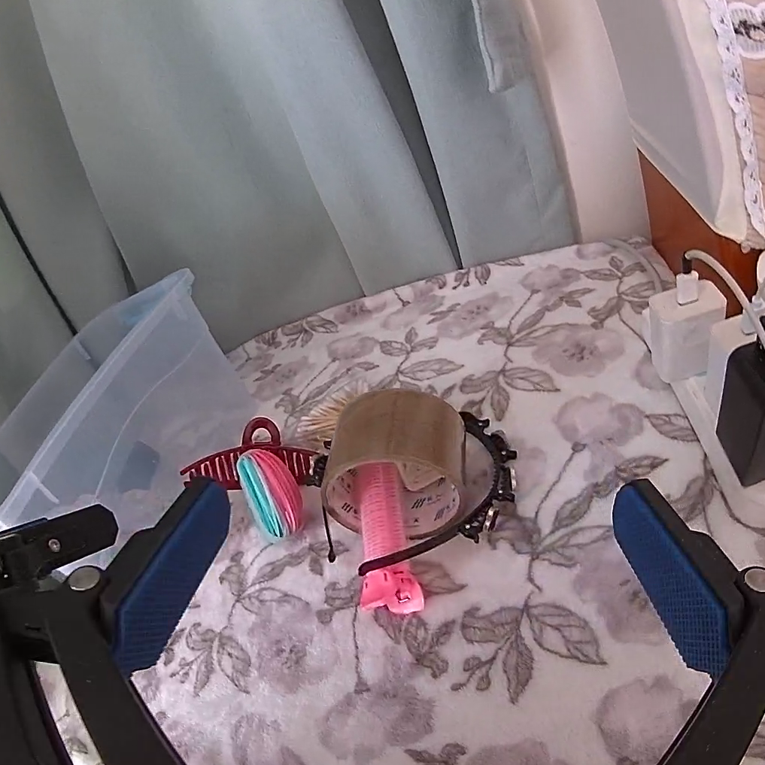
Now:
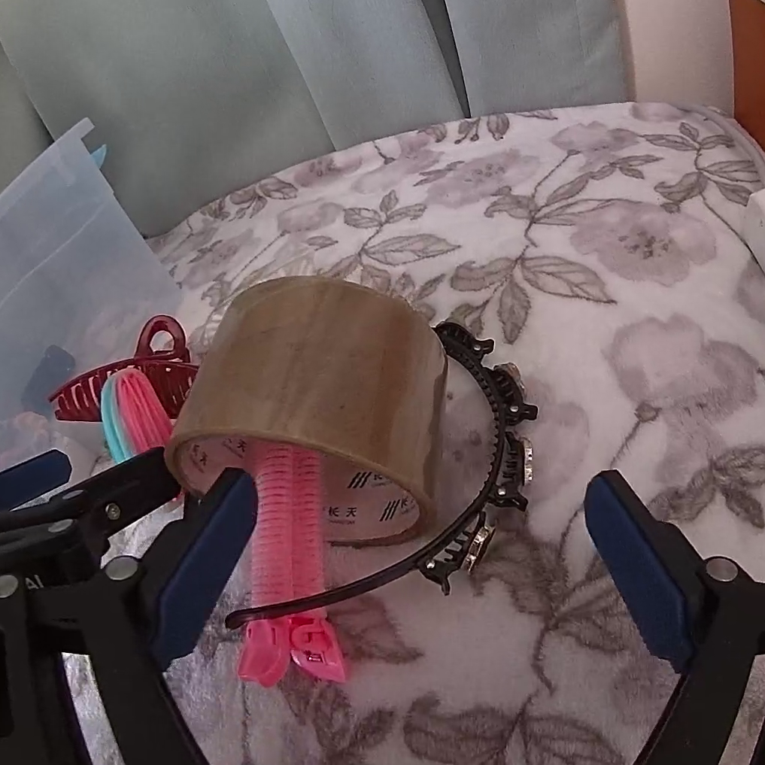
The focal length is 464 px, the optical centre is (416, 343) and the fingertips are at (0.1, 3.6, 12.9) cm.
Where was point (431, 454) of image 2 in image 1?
[463, 481]
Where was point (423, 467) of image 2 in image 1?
[461, 485]
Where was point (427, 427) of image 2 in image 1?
[460, 467]
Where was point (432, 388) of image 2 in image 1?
[461, 447]
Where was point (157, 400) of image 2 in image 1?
[282, 466]
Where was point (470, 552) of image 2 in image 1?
[487, 521]
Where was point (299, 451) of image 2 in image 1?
[388, 478]
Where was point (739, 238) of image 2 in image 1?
[640, 339]
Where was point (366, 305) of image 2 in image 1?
[424, 400]
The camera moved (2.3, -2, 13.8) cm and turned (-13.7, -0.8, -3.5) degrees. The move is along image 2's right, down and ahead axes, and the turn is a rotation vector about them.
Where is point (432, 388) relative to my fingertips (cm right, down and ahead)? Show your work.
Match in image 1: (461, 447)
Lens distortion: too large to triangulate
Depth ≈ 14.1 cm
Right of the camera = (x - centre x) × depth / focal length = (432 - 416) × 14.1 / 464 = 0.5 cm
Down from the camera = (y - centre y) × depth / focal length = (388 - 343) × 14.1 / 464 = 1.4 cm
From the fingertips = (right, down, depth) - fingertips = (0.5, 1.4, 14.1) - (0.1, 3.6, 12.9) = (0.4, -2.2, 1.2) cm
Would the fingertips close on that exact spot? no
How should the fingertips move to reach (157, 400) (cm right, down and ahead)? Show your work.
Match in image 1: (282, 466)
Lens distortion: too large to triangulate
Depth ≈ 18.0 cm
Right of the camera ≈ -11.4 cm
Down from the camera ≈ 2.5 cm
From the fingertips = (right, down, depth) - fingertips = (-11.4, 2.5, 18.0) - (0.1, 3.6, 12.9) = (-11.5, -1.1, 5.1) cm
Would the fingertips close on that exact spot? no
